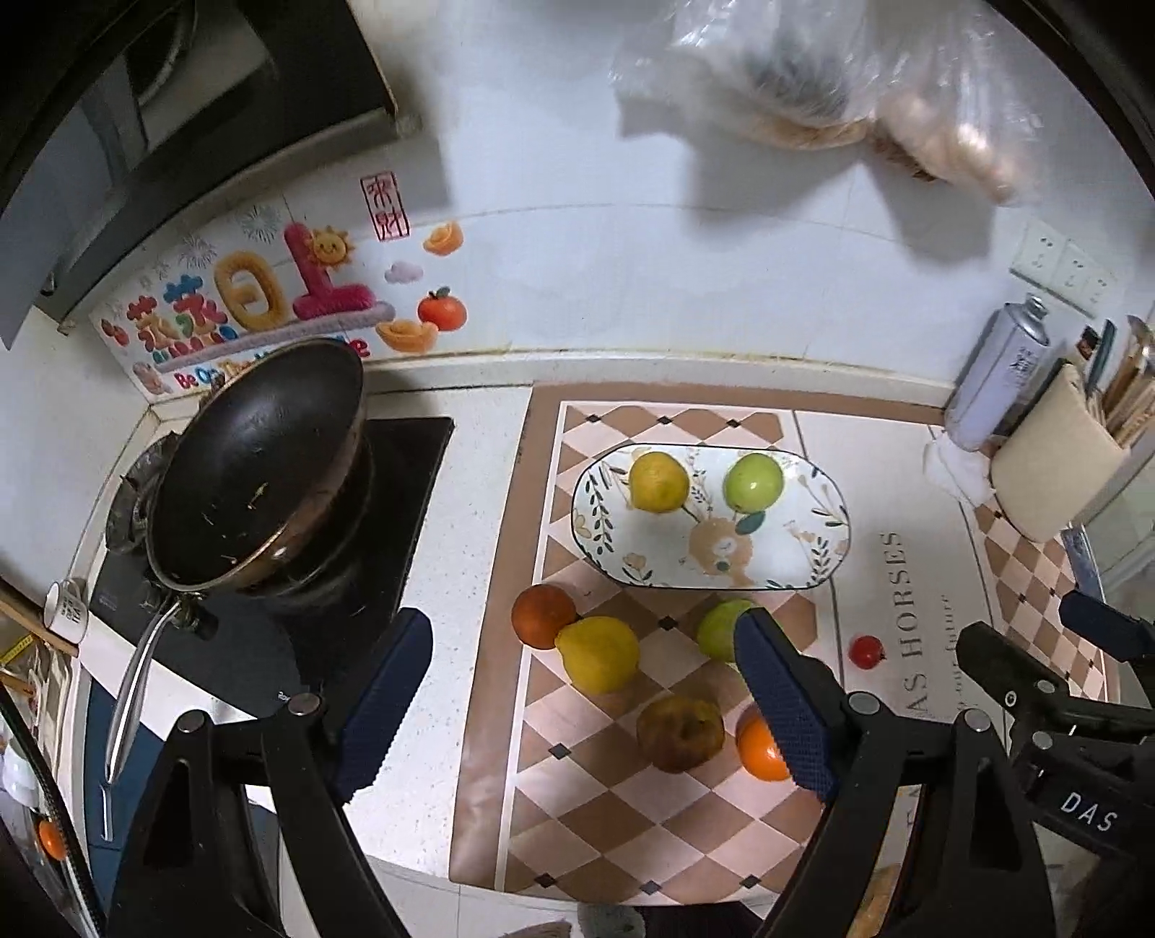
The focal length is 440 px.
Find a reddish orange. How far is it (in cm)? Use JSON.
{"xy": [759, 753], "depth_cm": 26.7}
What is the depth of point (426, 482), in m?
0.478
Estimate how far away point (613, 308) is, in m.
0.468
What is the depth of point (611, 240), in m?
0.395
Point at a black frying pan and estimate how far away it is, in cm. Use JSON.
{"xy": [258, 467], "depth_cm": 43.1}
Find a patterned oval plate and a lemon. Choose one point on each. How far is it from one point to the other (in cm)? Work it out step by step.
Patterned oval plate: pixel (704, 545), depth ≈ 40.6 cm
Lemon: pixel (659, 483), depth ≈ 39.3 cm
Offset across the image ≈ 7.5 cm
Depth offset = 40.6 − 39.3 = 1.3 cm
Distance = √(offset across the image² + depth offset²) = √(7.5² + 1.3²) = 7.6 cm
